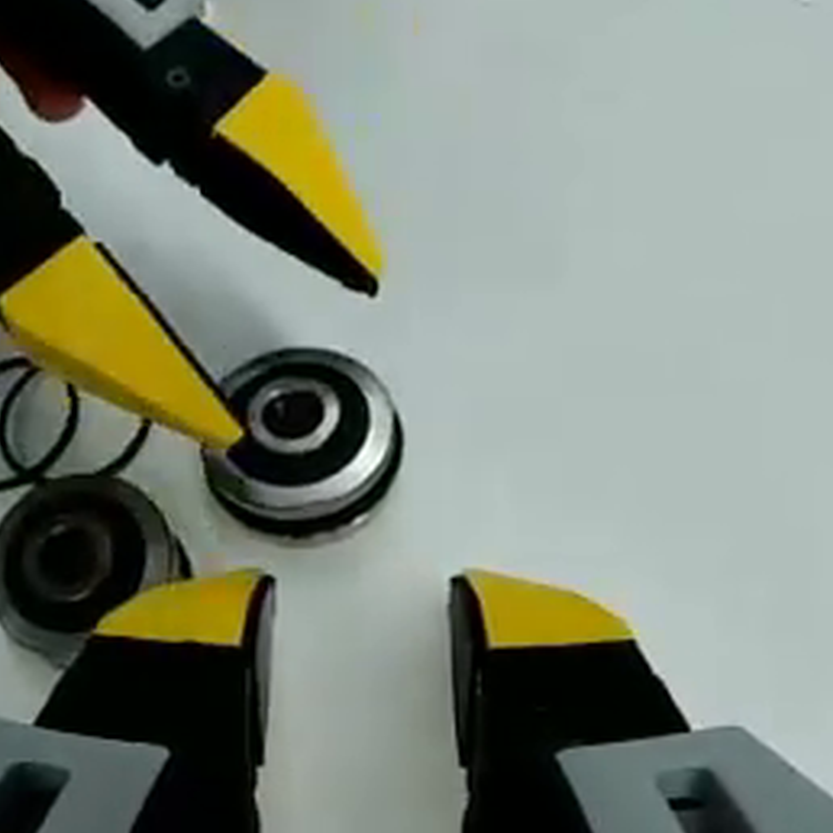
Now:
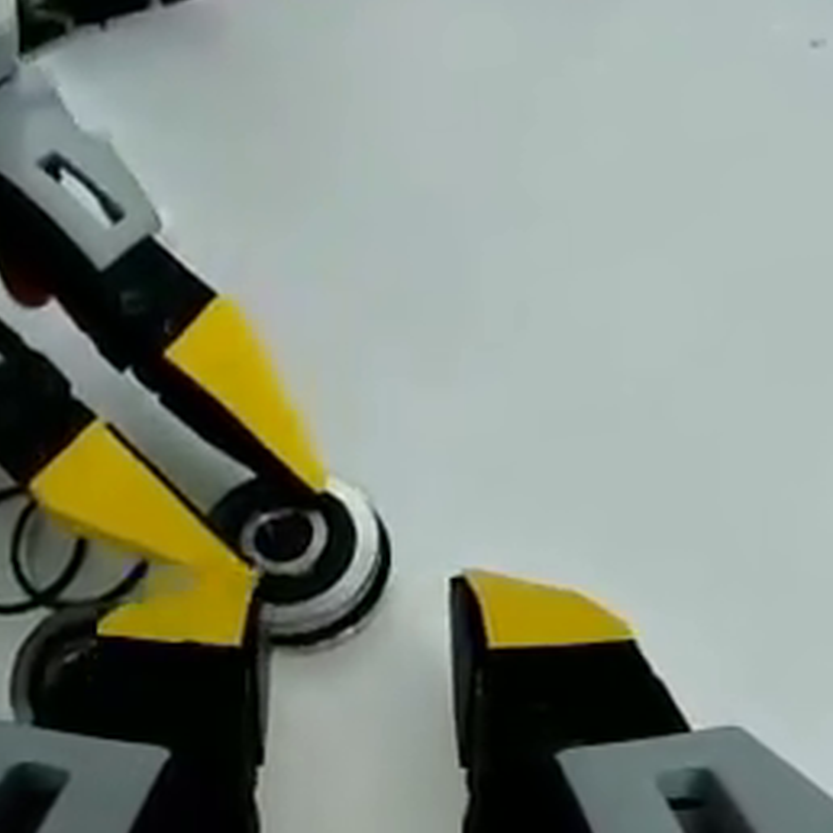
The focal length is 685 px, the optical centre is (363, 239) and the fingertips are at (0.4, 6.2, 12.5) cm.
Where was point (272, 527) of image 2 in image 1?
[282, 404]
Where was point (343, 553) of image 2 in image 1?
[355, 437]
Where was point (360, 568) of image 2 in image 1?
[371, 456]
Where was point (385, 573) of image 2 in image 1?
[396, 464]
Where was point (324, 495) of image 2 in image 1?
[342, 372]
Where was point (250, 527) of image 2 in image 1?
[258, 402]
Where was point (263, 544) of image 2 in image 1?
[271, 420]
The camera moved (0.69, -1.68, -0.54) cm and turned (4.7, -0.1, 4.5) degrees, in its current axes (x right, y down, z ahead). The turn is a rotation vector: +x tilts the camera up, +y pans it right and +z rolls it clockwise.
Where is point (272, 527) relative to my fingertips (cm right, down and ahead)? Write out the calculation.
In image 1: (282, 404)
Lens distortion: too large to triangulate
Depth ≈ 14.3 cm
Right of the camera ≈ -2.0 cm
Down from the camera ≈ 6.4 cm
From the fingertips = (right, down, depth) − fingertips = (-2.0, 6.4, 14.3) − (0.4, 6.2, 12.5) = (-2.4, 0.2, 1.8) cm
Between the fingers? no
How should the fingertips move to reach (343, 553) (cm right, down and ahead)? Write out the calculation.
In image 1: (355, 437)
Lens distortion: too large to triangulate
Depth ≈ 13.6 cm
Right of the camera ≈ -0.4 cm
Down from the camera ≈ 6.7 cm
From the fingertips = (right, down, depth) − fingertips = (-0.4, 6.7, 13.6) − (0.4, 6.2, 12.5) = (-0.8, 0.5, 1.1) cm
Between the fingers? maybe
